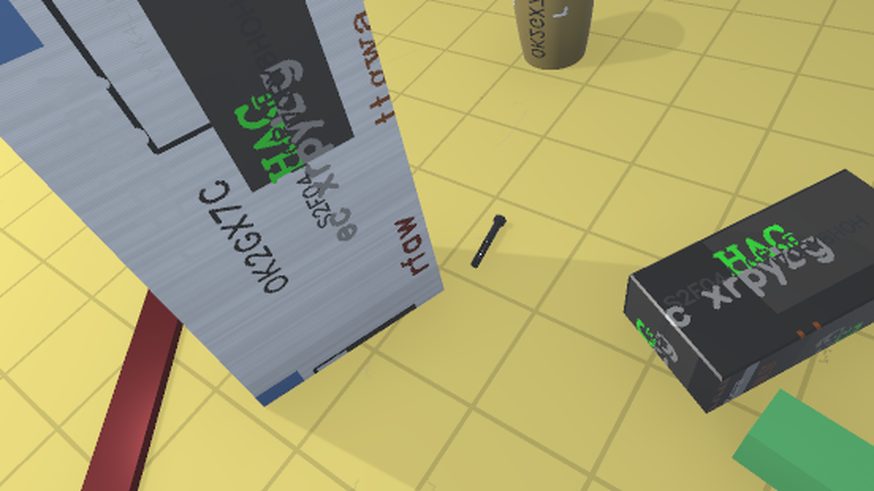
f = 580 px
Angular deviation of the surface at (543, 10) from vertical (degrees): 3 deg
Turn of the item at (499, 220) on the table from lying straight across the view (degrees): 62 deg
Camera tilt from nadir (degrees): 40 deg
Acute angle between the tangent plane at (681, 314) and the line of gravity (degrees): 90 deg
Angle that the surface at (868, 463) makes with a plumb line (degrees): 90 deg
